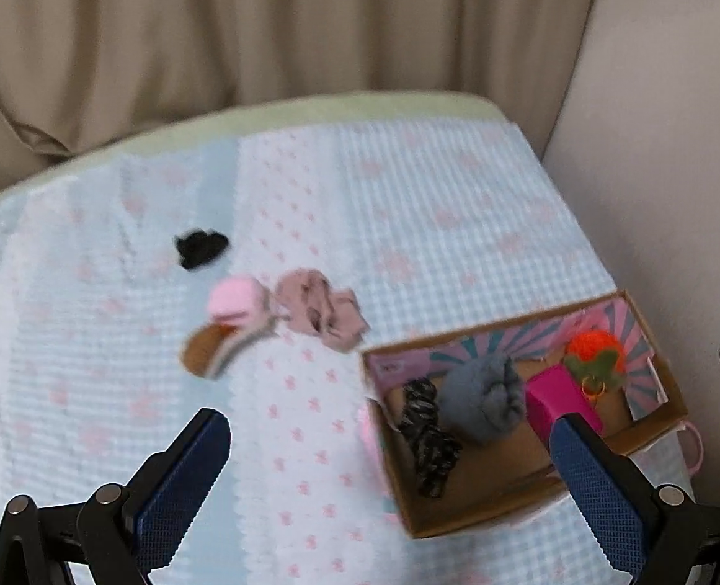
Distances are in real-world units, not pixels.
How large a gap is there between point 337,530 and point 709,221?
0.64 meters

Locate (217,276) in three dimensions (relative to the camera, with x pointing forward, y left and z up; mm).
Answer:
(488, 190, 23)

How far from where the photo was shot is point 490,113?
734mm

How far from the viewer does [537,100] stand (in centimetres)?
71.6

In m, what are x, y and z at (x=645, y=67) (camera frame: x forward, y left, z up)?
(0.432, -0.474, 0.401)

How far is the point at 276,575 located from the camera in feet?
0.91

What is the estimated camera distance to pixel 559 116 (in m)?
0.74

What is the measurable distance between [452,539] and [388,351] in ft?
0.61

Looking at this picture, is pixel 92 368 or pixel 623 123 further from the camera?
pixel 623 123

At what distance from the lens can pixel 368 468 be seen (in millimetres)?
341

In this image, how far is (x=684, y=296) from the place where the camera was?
46.1cm

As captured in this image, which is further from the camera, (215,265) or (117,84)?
(117,84)

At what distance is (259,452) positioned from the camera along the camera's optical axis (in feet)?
1.16

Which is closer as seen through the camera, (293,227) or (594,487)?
(594,487)

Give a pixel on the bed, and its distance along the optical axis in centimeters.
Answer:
(423,187), 56.5 centimeters

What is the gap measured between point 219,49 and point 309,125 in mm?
284

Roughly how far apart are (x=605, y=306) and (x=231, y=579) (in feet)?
1.54

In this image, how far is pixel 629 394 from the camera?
1.106ft
